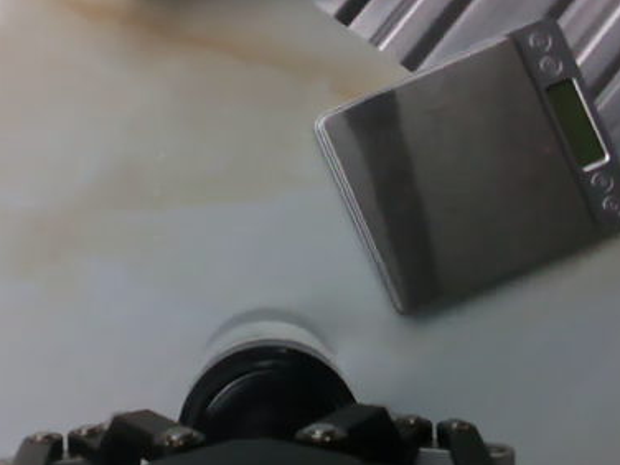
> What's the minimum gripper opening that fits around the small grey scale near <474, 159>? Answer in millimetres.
125 millimetres
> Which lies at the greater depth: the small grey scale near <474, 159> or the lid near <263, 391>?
the small grey scale
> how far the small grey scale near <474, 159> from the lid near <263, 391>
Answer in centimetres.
16.5 centimetres
